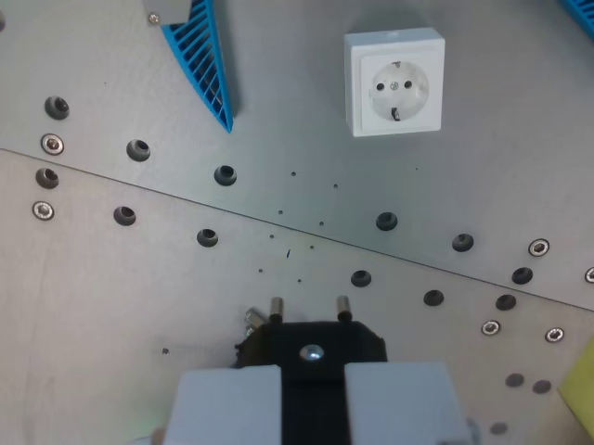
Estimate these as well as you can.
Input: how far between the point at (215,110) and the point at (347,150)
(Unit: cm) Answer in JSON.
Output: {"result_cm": 11.0}
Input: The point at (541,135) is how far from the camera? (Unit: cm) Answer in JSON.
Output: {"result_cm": 44.2}
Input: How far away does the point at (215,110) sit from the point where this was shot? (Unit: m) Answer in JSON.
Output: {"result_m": 0.401}
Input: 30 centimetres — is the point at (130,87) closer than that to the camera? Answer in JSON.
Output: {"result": false}
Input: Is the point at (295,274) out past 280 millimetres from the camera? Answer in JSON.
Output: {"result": true}
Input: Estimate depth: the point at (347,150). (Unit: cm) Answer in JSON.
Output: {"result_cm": 44.7}
